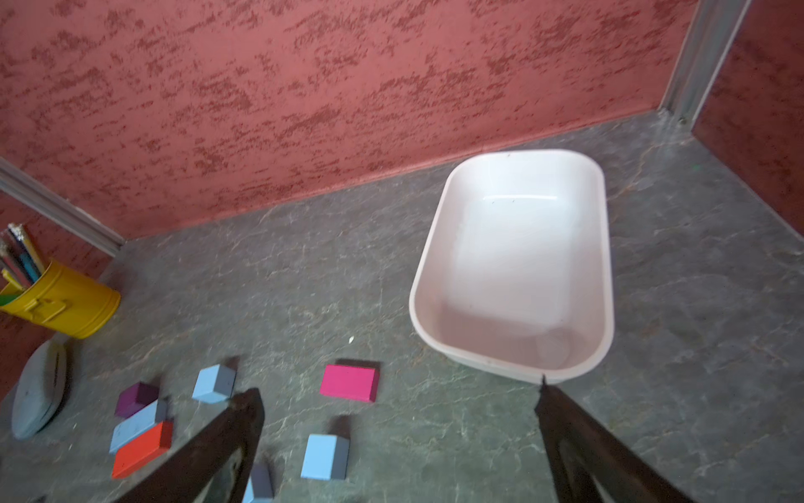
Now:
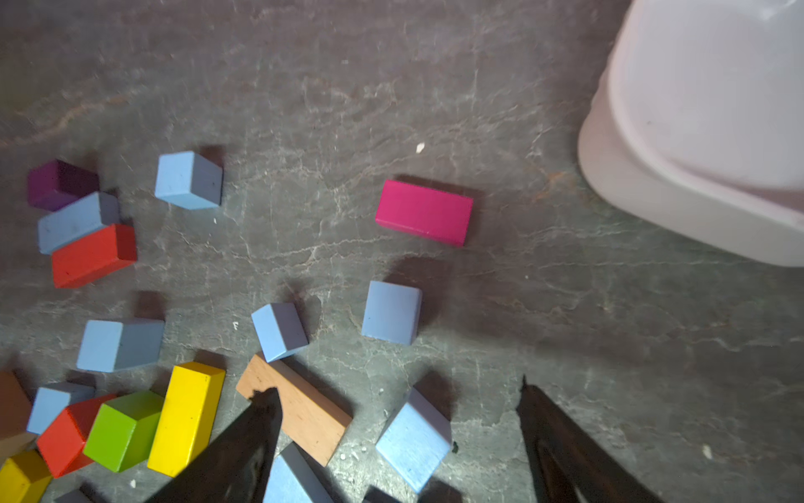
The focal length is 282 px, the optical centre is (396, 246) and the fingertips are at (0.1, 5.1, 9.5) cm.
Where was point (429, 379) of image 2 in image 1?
out of view
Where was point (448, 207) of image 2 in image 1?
[361, 377]
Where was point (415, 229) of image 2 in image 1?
[342, 394]
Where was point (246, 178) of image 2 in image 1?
[249, 375]
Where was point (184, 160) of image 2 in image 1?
[213, 370]
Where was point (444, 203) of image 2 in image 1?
[358, 375]
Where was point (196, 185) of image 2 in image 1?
[217, 386]
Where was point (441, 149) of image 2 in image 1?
[362, 338]
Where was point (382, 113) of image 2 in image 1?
[331, 321]
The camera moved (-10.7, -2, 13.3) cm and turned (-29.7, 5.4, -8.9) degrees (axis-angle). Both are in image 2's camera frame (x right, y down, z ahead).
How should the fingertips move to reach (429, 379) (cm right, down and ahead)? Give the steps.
Same point in image 1: out of view, so can't triangulate
Depth by eye ~ 17.9 cm
Right of the camera ~ 2.1 cm
Down from the camera ~ 7.9 cm
Offset = (right, down, depth) - fingertips = (2.1, 7.9, 17.9) - (0.1, 5.1, 9.5) = (2.0, 2.8, 8.4) cm
Is that point where the fingertips would close? no
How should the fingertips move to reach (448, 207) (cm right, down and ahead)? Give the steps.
Same point in image 1: (361, 377)
Lens distortion: small
With the camera's turn undone = (361, 377) rotated by (29.7, -5.4, 8.9) degrees = (330, 215)
Shift in x = 330 - 448 = -118 px
Pixels from centre = 330 - 396 = -66 px
Depth = (focal length * move right - pixels from centre * move ahead) / shift = (282 * (-10.7) - (-66) * 13.3) / (-118) = (-3017.4 - (-877.8)) / (-118) = -2139.6 / (-118) = 18.1 cm
Right of the camera ~ 3.3 cm
Down from the camera ~ -2.3 cm
Offset = (right, down, depth) - fingertips = (3.3, -2.3, 18.1) - (0.1, 5.1, 9.5) = (3.2, -7.4, 8.6) cm
Is that point where the fingertips would close? no
